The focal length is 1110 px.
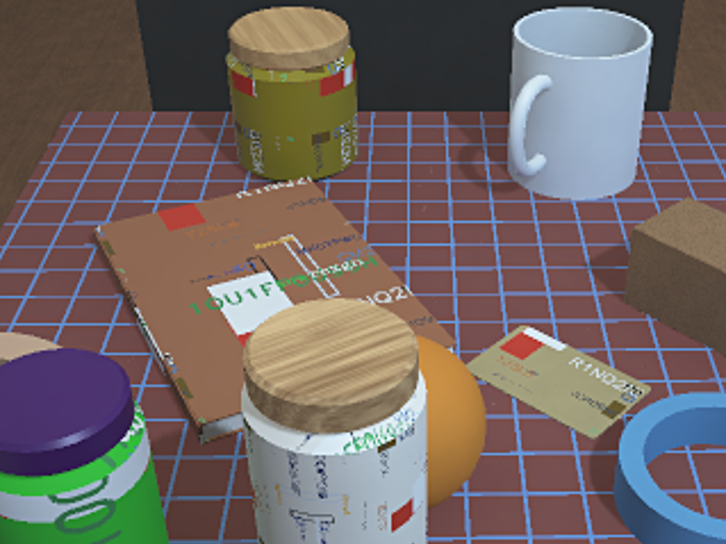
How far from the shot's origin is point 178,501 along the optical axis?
51.5 cm

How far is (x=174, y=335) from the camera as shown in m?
0.60

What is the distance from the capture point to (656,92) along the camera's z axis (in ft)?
3.77

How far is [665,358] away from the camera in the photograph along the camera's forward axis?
59.0 cm

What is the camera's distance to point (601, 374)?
0.58 m

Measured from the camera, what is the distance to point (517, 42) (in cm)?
71.2

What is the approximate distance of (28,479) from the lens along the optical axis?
1.285ft

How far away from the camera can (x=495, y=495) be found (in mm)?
509

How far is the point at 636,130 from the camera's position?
2.388 ft

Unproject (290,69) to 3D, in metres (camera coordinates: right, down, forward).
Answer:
(-0.045, -0.128, 0.716)

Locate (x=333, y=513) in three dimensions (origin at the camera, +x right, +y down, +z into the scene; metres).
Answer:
(-0.010, 0.078, 0.359)
